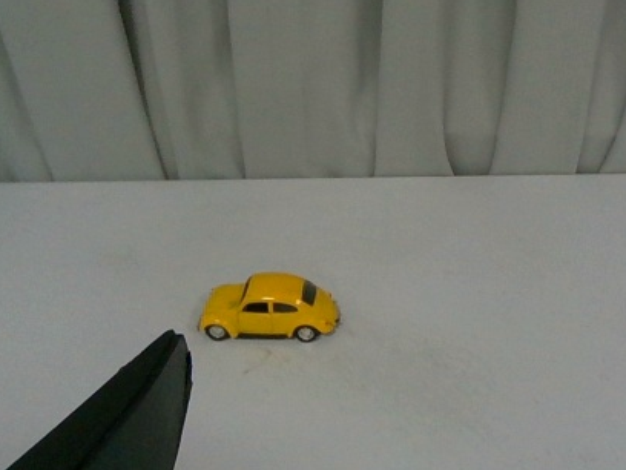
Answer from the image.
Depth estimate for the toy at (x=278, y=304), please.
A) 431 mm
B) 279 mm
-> A
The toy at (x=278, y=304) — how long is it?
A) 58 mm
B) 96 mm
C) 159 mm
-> B
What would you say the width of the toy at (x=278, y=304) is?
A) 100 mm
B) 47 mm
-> B
